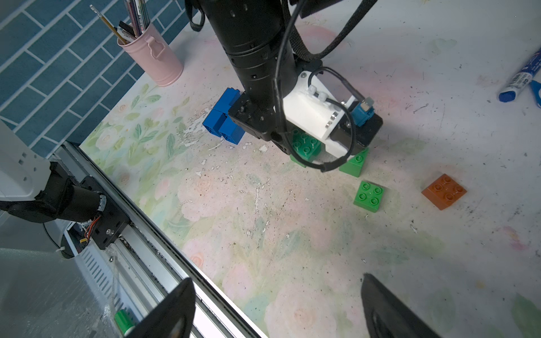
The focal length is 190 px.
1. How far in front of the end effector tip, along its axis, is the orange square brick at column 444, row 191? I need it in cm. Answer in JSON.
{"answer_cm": 15.0}
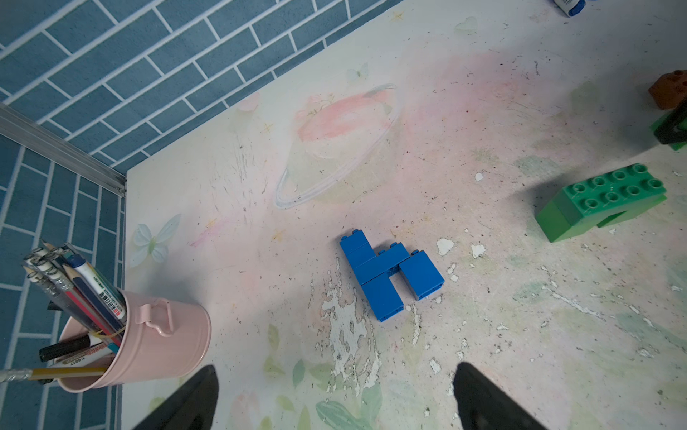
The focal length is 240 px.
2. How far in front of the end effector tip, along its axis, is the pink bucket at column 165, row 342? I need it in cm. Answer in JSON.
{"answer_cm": 12.7}
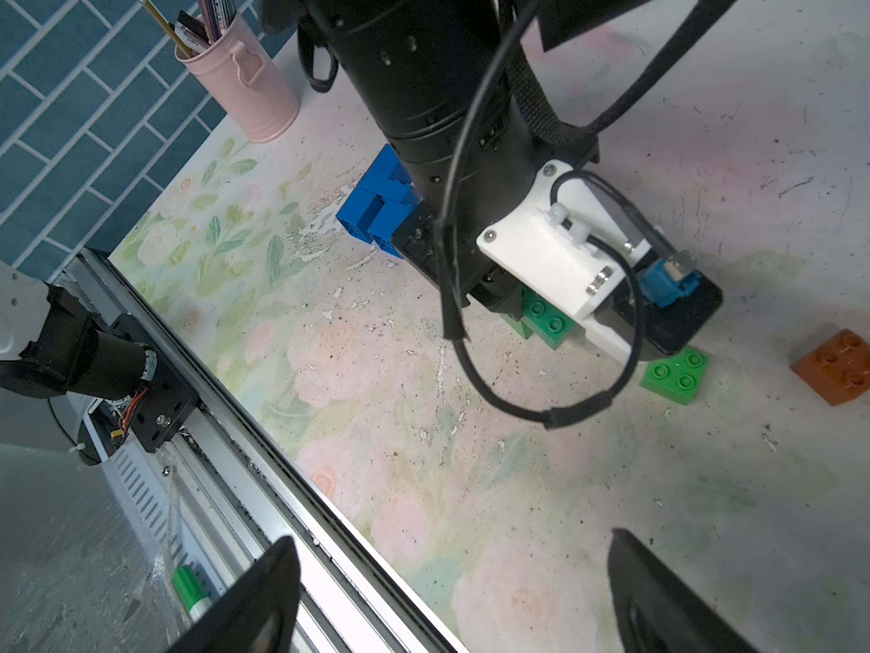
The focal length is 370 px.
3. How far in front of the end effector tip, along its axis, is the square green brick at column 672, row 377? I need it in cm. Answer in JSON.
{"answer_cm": 15.1}
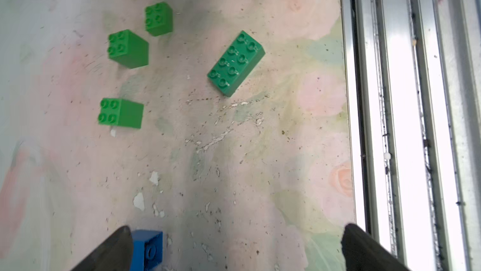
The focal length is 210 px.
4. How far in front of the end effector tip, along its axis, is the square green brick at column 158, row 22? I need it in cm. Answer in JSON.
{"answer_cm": 23.4}
